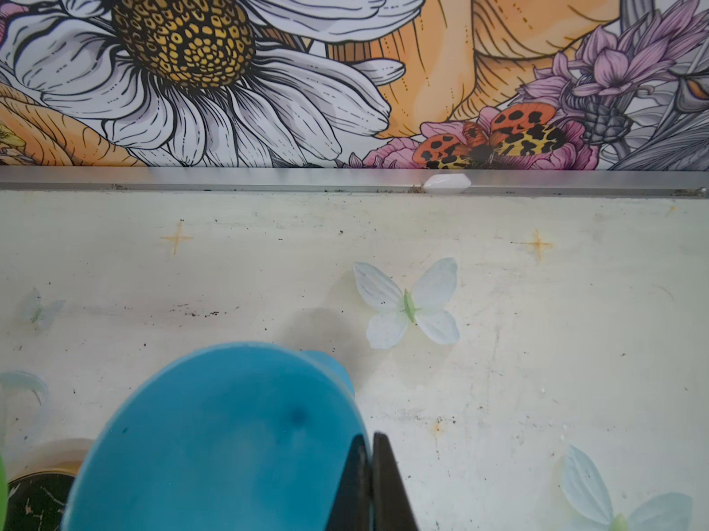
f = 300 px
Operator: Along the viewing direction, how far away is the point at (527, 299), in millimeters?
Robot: About 282mm from the camera.
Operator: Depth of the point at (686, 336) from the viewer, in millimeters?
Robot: Around 261mm.
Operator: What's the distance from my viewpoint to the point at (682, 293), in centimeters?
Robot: The point at (682, 293) sits about 27.3cm away.
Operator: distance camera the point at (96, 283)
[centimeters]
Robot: 31.9cm or so.
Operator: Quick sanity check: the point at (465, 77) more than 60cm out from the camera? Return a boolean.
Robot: false
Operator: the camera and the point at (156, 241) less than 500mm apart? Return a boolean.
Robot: true
